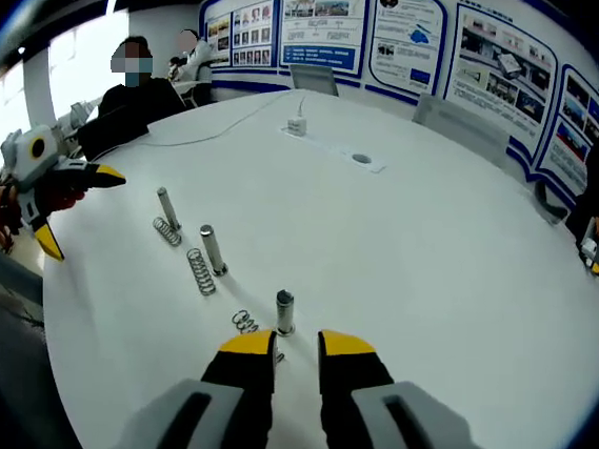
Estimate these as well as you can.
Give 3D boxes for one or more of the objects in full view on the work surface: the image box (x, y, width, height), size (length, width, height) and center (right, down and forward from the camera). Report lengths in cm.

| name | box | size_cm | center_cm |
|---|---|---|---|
| metal pin | [276, 289, 19, 47] | [1.2, 0.9, 5.9] | [-1.0, 6.7, 14.9] |
| metal pin | [200, 225, 27, 52] | [1.3, 1.0, 5.7] | [-7.6, 2.6, 18.7] |

